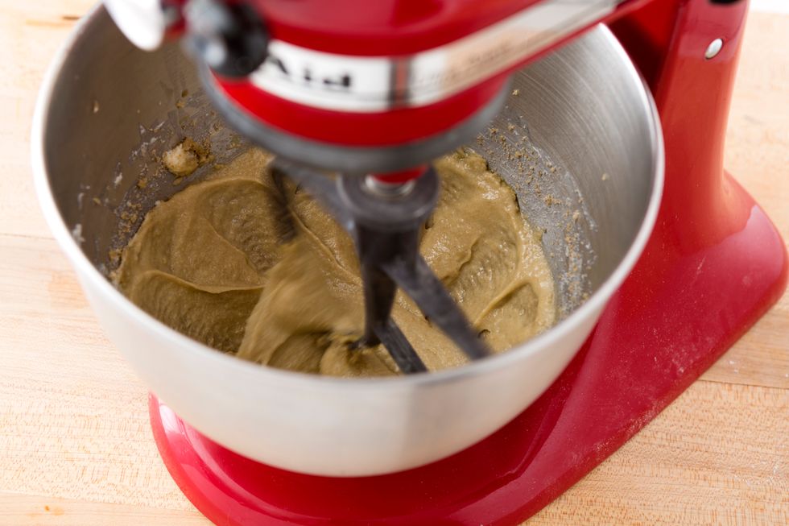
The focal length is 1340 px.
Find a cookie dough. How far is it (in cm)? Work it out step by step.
Location: (311, 269)
Opposite edges: (121, 266), (549, 275)
Span in the image = sqrt((549 - 121)^2 + (275 - 266)^2) = 428 px
Real span ≈ 17.7 cm
Depth = focal length * real span / span in the image = 1340 * 17.7 / 428 = 55.4 cm
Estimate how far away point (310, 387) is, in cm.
39.3
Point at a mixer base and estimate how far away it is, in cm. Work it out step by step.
Location: (546, 431)
Opposite edges: (217, 523), (782, 286)
Span in the image = sqrt((782 - 217)^2 + (523 - 286)^2) = 613 px
Real span ≈ 24.1 cm
Depth = focal length * real span / span in the image = 1340 * 24.1 / 613 = 52.7 cm
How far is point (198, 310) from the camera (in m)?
0.541
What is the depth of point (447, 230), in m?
0.572
